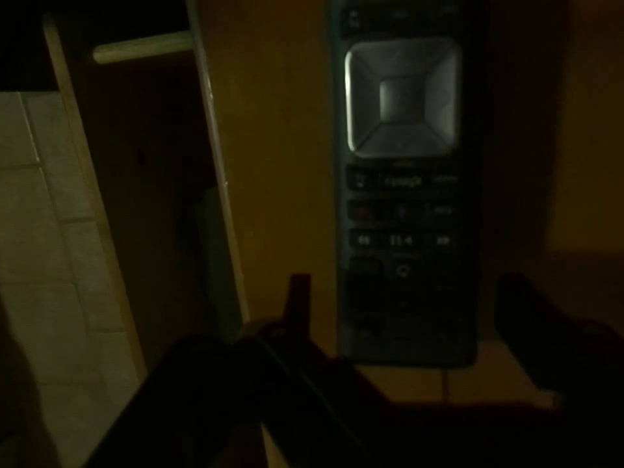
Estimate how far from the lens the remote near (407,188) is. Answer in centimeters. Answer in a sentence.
The range from the camera to the remote near (407,188) is 13.6 centimetres.
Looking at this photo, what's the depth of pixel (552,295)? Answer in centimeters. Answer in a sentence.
Looking through the camera, pixel (552,295) is about 18.0 centimetres away.
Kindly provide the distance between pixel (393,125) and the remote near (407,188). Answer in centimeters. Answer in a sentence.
In the real scene, pixel (393,125) and the remote near (407,188) are separated by 1.8 centimetres, point to point.
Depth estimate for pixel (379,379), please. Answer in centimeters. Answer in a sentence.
The camera is separated from pixel (379,379) by 20.6 centimetres.
